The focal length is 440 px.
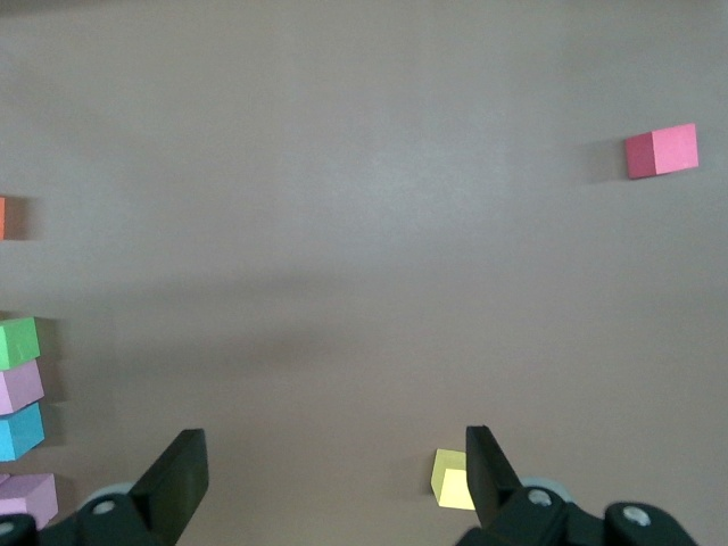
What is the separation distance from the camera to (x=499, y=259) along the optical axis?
654 millimetres

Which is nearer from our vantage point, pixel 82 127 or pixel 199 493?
pixel 199 493

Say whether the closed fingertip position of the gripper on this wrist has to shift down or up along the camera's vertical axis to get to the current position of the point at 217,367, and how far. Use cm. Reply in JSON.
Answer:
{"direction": "down", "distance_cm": 7.8}

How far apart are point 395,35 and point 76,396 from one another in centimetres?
69.7

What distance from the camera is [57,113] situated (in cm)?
59.9

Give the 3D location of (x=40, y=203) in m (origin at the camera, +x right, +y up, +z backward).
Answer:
(-0.458, 0.101, -0.611)

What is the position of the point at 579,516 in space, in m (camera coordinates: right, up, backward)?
(0.051, -0.058, -0.104)

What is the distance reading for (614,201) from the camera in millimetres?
652

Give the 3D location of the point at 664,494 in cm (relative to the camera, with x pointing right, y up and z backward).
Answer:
(48.6, -35.8, -71.1)

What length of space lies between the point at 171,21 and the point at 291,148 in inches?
9.15

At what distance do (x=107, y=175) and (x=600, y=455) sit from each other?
0.86 m

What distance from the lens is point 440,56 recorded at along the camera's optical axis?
0.62 m

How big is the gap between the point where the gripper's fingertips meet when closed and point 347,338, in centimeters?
49.4

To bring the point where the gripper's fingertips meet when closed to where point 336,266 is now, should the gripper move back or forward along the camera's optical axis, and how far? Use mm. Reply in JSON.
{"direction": "forward", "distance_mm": 479}

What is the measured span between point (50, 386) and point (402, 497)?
21.90 inches

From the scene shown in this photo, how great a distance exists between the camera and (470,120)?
2.063 feet

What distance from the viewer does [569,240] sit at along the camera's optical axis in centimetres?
65.6

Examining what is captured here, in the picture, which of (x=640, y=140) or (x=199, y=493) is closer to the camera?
(x=199, y=493)

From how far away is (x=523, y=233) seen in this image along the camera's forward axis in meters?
0.65

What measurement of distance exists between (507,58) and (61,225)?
0.68m

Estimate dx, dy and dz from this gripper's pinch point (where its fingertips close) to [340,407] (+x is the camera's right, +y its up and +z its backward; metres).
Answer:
(-0.029, -0.142, -0.505)

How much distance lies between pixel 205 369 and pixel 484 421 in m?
0.43

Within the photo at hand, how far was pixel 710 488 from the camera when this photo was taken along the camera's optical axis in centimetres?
71.3

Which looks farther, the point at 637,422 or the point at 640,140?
the point at 637,422

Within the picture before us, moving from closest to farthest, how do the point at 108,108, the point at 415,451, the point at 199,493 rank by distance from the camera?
the point at 199,493 < the point at 108,108 < the point at 415,451

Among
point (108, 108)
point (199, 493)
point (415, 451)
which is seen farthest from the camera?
point (415, 451)

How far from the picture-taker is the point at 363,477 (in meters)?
0.68
